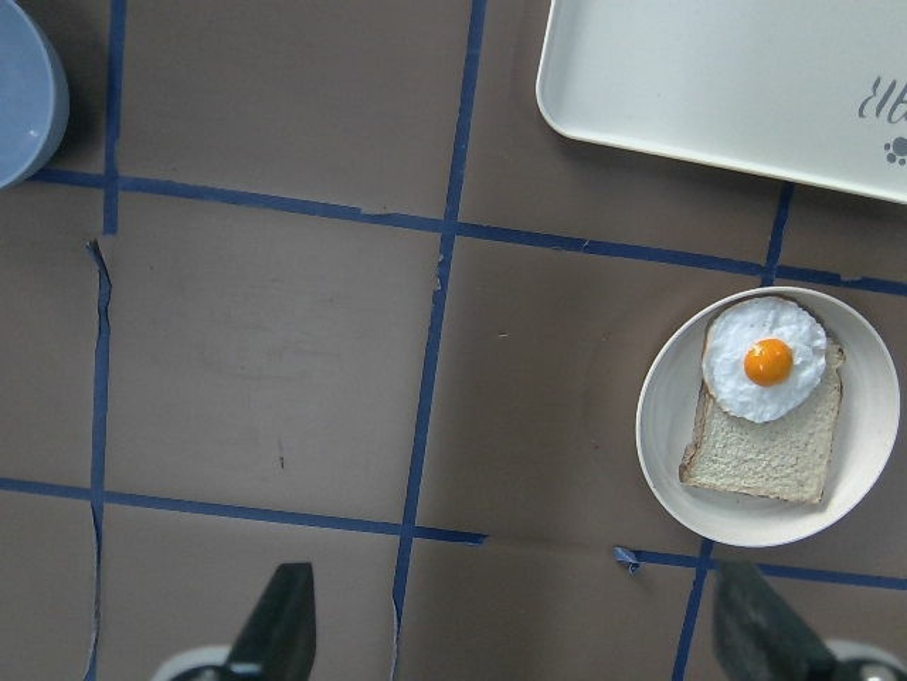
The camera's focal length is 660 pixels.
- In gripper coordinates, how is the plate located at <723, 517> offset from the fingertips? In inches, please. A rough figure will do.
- Right by 8 inches, down by 5 inches and forward by 13 inches.
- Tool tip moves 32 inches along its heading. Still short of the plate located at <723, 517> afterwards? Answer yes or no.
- No.
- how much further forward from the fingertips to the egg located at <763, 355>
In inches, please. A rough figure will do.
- Approx. 12 inches.
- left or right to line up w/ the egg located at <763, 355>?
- Right.
